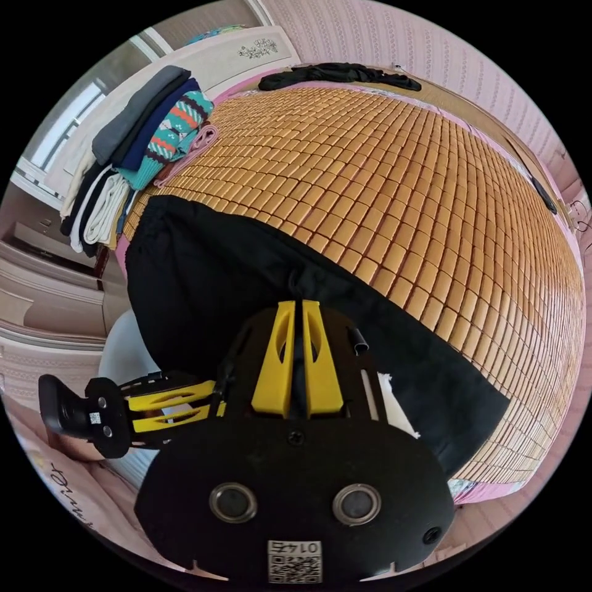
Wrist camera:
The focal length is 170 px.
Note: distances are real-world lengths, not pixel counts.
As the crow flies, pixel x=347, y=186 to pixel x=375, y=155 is 11.9cm.
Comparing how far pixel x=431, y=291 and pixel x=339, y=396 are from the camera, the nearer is pixel x=339, y=396.
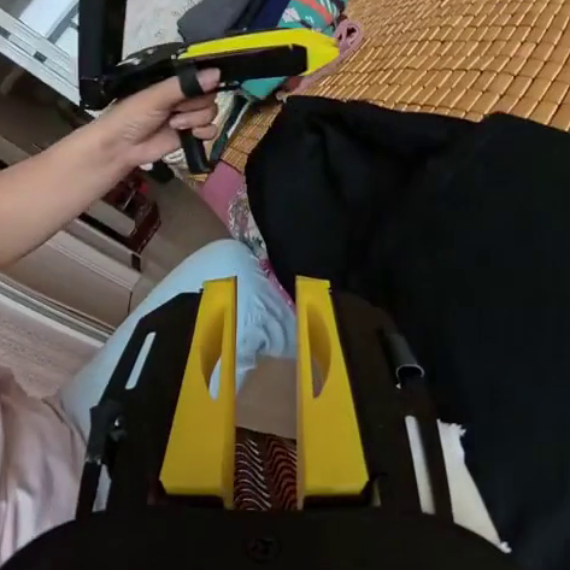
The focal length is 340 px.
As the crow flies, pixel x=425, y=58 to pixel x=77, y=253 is 280.5cm.
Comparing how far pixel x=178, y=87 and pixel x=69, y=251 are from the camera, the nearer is pixel x=178, y=87.
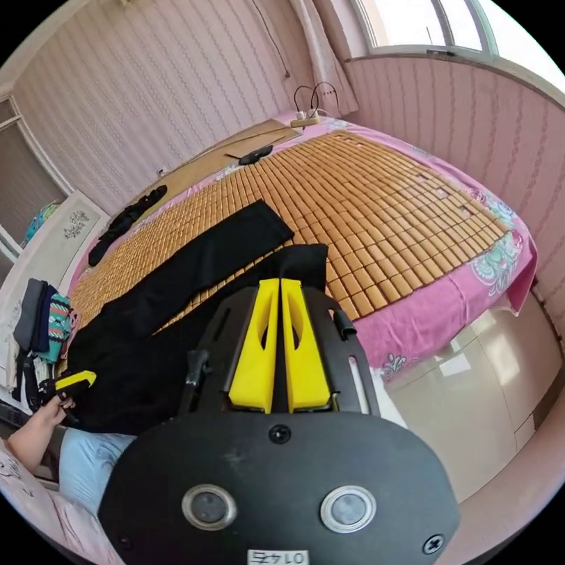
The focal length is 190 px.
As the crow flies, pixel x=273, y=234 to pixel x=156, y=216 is 93.0cm.
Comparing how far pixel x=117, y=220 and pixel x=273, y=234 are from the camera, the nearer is pixel x=273, y=234.
